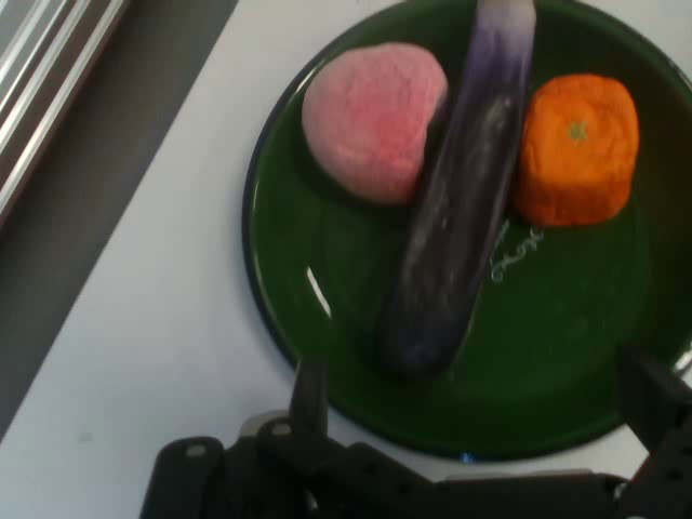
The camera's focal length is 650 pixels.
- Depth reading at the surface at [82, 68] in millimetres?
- 380 millimetres
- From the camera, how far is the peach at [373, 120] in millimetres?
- 289 millimetres
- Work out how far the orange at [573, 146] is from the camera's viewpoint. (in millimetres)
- 283 millimetres
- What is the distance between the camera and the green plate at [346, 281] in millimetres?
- 331 millimetres
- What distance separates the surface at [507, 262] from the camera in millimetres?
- 322 millimetres
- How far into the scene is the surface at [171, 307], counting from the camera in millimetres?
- 345 millimetres
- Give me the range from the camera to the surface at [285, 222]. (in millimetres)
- 329 millimetres
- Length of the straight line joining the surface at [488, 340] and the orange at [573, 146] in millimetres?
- 97 millimetres
